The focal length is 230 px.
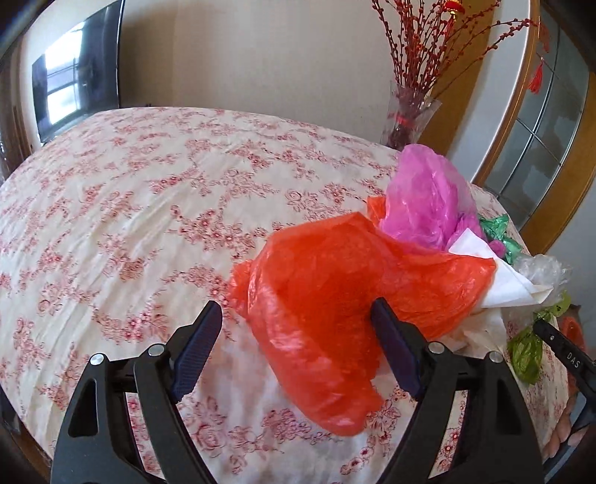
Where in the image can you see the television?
(78, 82)

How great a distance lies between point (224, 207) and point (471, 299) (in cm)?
21.3

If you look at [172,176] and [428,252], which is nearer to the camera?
[428,252]

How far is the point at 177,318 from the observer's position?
0.13m

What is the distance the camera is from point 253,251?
17.9cm

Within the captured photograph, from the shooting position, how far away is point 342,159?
328 mm

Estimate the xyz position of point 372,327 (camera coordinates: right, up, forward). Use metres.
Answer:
(0.037, -0.042, 0.103)

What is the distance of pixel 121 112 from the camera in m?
0.40

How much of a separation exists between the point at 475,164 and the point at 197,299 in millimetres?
1106

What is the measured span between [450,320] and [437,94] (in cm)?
86.2

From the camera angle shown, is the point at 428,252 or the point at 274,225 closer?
the point at 428,252

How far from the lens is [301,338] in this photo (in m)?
0.08

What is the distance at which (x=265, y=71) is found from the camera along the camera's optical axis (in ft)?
2.23

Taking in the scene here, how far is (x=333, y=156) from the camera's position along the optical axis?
329mm

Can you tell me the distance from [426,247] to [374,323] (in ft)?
0.34

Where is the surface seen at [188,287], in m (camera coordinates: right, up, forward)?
(-0.076, -0.032, 0.146)

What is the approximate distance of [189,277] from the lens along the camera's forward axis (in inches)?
5.97

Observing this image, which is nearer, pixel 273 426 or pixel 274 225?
pixel 273 426

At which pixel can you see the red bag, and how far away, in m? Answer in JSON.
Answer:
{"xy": [346, 298], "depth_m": 0.099}
